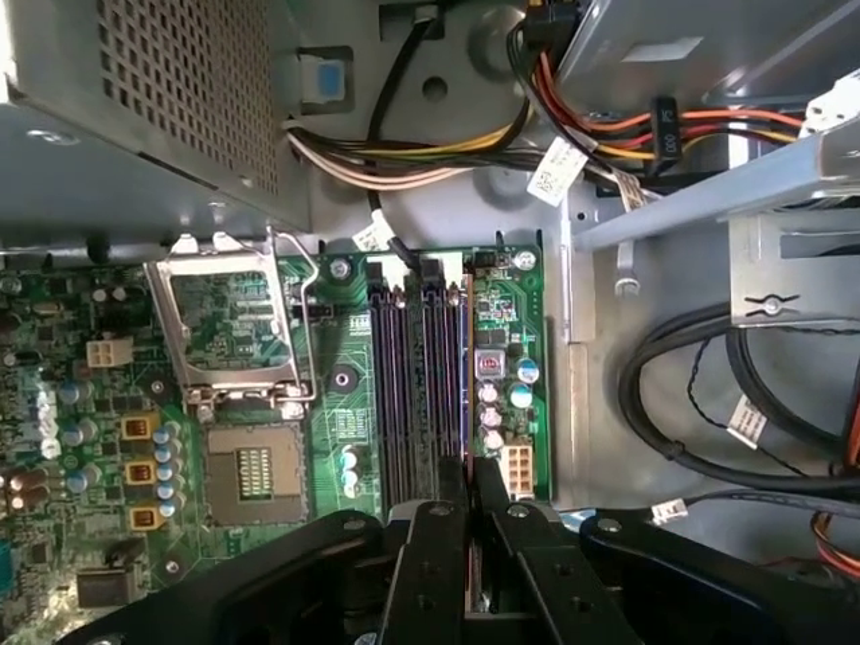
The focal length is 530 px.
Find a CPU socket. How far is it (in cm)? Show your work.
Location: (249, 470)
Opposite edges: (252, 427), (258, 523)
Size in the image = √((258 − 252)² + (523 − 427)²) = 96 px
Actual size ≈ 3.9 cm
Distance from the camera = focal length × actual size ÷ size in the image = 530 × 3.9 ÷ 96 = 21.5 cm
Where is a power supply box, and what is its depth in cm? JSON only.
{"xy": [136, 94], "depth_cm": 9.2}
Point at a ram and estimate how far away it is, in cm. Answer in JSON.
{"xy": [468, 363], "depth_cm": 20.0}
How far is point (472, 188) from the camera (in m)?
0.21
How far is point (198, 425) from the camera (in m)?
0.21
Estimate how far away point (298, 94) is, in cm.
20.8
